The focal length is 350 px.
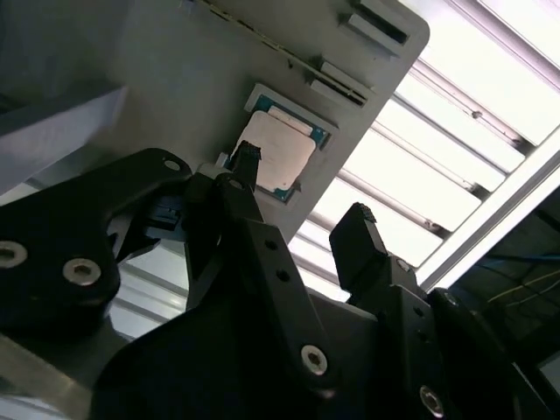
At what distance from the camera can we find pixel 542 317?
53.50 inches

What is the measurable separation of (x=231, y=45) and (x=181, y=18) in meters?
0.030

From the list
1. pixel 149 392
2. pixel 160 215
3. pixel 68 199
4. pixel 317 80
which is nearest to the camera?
pixel 149 392

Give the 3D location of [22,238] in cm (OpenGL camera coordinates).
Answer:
(-4.8, -0.6, -6.4)

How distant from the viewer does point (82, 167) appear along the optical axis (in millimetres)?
234

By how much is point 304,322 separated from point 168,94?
0.597 ft

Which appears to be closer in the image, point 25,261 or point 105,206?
point 25,261

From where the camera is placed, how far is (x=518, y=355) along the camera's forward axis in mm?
1149

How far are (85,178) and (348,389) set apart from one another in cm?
7.9

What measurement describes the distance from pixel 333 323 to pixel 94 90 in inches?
7.10

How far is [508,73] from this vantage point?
0.209 metres

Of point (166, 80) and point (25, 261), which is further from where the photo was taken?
point (166, 80)

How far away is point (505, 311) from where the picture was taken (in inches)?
52.70

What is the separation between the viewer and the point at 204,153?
22.7cm

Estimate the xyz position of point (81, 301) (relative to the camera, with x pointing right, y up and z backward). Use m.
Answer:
(-0.034, -0.016, -0.059)

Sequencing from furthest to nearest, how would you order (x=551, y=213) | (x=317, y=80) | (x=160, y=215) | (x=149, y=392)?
(x=551, y=213) → (x=317, y=80) → (x=160, y=215) → (x=149, y=392)

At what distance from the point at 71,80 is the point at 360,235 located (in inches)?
7.60

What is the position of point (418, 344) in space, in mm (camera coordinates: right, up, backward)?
(33, -33, -82)

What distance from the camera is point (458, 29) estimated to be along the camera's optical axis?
0.198 m

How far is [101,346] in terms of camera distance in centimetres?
6.3

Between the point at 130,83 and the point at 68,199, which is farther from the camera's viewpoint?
the point at 130,83

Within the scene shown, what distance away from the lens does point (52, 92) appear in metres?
0.210

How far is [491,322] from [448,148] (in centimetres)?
135.5
